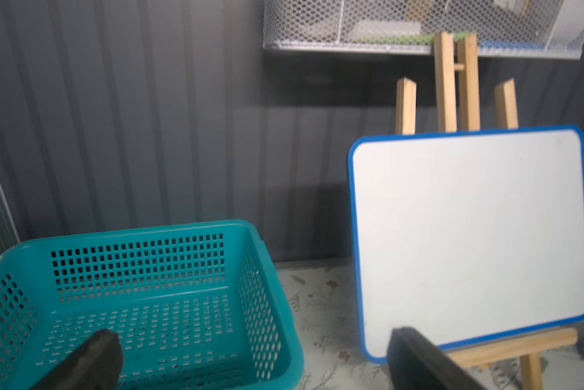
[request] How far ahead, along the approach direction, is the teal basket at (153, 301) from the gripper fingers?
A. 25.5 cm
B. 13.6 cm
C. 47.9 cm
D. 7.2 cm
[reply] A.
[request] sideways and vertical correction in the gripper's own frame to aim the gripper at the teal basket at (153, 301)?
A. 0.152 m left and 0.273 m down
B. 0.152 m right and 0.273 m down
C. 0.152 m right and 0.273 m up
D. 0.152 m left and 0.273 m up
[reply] A.
